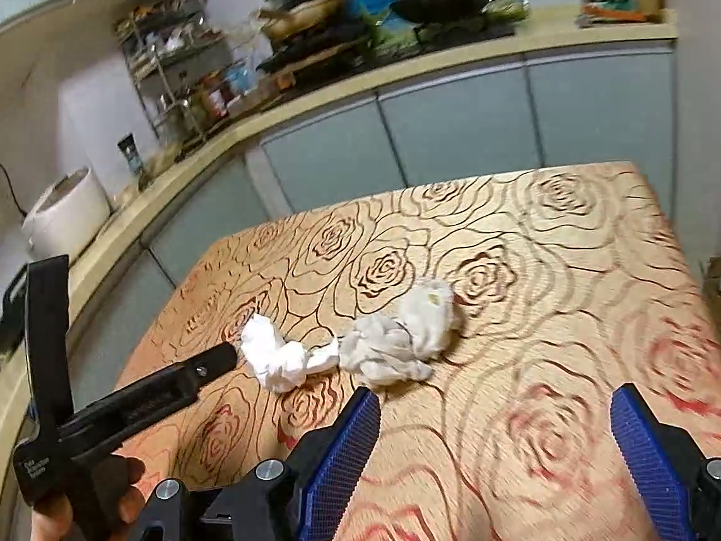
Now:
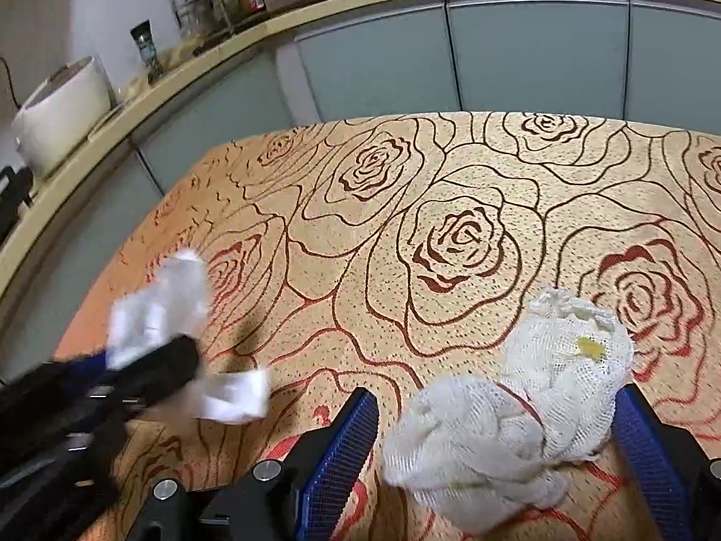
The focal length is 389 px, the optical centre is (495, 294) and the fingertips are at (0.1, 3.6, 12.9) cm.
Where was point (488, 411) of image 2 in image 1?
[380, 326]
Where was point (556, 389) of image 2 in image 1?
[418, 320]
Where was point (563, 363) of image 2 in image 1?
[421, 308]
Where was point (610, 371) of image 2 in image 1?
[443, 307]
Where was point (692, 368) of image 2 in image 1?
[506, 306]
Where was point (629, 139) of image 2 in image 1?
[491, 188]
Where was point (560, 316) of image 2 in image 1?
[423, 288]
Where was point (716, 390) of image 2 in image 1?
[521, 315]
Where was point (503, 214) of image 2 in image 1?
[407, 252]
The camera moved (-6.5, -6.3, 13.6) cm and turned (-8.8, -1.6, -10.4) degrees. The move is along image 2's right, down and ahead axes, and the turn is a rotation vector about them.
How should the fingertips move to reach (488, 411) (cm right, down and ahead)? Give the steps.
Match in image 1: (380, 326)
Lens distortion: small
Without the rotation = (380, 326) rotated by (8.8, 1.6, 10.4) degrees = (393, 246)
Parallax in y = 246 - 411 = -165 px
Pixels from centre = 246 - 294 = -48 px
Depth = (focal length × move down - pixels from centre × move ahead) / parallax = (389 × (-6.3) - (-48) × 13.6) / (-165) = (-2450.7 - (-652.8)) / (-165) = -1797.9 / (-165) = 10.9 cm
Right of the camera = (x - centre x) × depth / focal length = (488 - 495) × 10.9 / 389 = -0.2 cm
Down from the camera = (y - centre y) × depth / focal length = (411 - 294) × 10.9 / 389 = 3.3 cm
Offset = (right, down, depth) - fingertips = (-0.2, 3.3, 10.9) - (0.1, 3.6, 12.9) = (-0.3, -0.3, -2.0) cm
Between the fingers? yes
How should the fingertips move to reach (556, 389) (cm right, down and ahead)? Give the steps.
Match in image 1: (418, 320)
Lens distortion: small
Without the rotation = (418, 320) rotated by (8.8, 1.6, 10.4) degrees = (431, 247)
Parallax in y = 247 - 389 = -142 px
Pixels from centre = 247 - 294 = -47 px
Depth = (focal length × move down - pixels from centre × move ahead) / parallax = (389 × (-6.3) - (-47) × 13.6) / (-142) = (-2450.7 - (-639.2)) / (-142) = -1811.5 / (-142) = 12.8 cm
Right of the camera = (x - centre x) × depth / focal length = (556 - 495) × 12.8 / 389 = 2.0 cm
Down from the camera = (y - centre y) × depth / focal length = (389 - 294) × 12.8 / 389 = 3.1 cm
Offset = (right, down, depth) - fingertips = (2.0, 3.1, 12.8) - (0.1, 3.6, 12.9) = (1.9, -0.5, -0.1) cm
Between the fingers? yes
